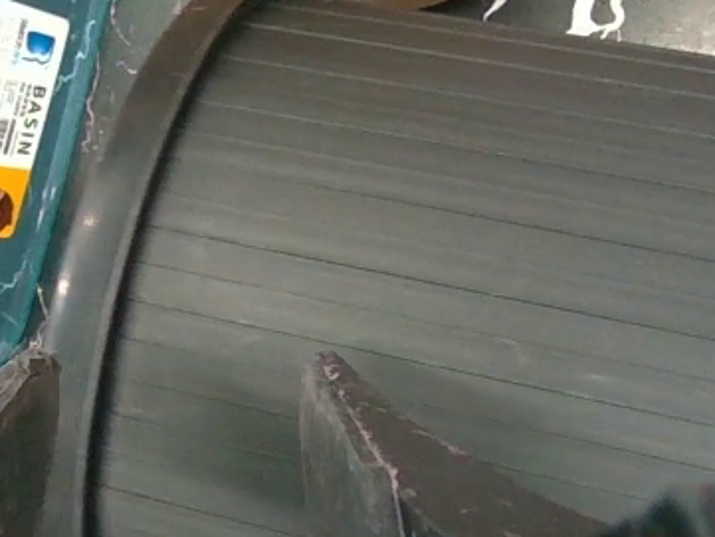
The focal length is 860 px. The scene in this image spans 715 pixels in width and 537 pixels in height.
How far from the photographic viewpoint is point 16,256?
0.469 m

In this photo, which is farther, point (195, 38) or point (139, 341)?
point (195, 38)

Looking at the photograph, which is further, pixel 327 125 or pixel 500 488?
pixel 327 125

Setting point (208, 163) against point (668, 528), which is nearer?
point (668, 528)

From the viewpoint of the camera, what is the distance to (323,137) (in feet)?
0.631

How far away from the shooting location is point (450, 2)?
38.1cm

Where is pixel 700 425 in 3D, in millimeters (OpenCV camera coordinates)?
(63, 29, 172)

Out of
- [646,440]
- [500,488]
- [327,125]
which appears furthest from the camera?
[327,125]

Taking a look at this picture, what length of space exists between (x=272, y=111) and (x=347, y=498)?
11.7cm

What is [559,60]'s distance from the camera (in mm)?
209

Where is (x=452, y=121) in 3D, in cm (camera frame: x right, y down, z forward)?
(2.0, -3.2, 19.4)

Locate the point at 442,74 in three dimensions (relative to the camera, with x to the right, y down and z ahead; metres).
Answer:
(0.019, -0.045, 0.204)

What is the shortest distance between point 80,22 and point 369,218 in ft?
1.086

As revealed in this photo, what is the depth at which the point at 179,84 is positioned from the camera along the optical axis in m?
0.195

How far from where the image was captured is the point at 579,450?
170mm

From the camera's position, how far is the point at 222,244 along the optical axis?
0.181 meters

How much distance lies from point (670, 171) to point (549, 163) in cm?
2.3

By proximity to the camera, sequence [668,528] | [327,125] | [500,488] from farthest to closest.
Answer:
[327,125] > [500,488] > [668,528]

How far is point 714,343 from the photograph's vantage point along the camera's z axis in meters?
0.175

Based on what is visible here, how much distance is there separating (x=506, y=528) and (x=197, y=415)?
0.110 meters

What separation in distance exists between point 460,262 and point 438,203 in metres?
0.014

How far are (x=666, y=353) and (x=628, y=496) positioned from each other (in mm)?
28

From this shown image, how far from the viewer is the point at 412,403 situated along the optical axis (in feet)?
0.569
